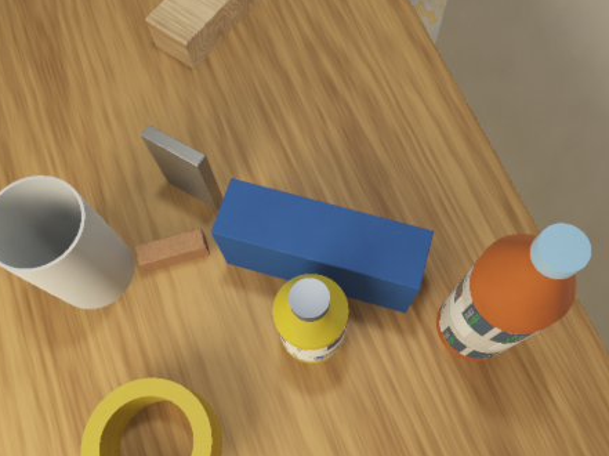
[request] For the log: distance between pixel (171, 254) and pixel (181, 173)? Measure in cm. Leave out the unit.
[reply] 7.6
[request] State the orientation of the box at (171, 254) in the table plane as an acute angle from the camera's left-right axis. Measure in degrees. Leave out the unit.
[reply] 16
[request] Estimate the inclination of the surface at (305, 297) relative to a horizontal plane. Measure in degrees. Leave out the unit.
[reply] 0
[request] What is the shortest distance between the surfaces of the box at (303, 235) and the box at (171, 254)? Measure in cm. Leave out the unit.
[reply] 1.9
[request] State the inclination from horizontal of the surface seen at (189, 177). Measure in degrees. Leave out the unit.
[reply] 90
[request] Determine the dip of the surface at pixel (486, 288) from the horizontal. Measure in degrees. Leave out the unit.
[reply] 65
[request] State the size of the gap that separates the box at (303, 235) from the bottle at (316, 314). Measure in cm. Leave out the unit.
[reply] 1.1
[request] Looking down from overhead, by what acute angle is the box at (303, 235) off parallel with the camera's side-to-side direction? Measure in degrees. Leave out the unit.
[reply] 17
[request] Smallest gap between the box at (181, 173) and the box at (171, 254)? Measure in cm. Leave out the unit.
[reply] 3.0
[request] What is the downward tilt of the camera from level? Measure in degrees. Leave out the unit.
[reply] 68
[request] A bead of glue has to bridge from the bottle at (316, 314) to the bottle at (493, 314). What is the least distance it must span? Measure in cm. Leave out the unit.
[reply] 8.5
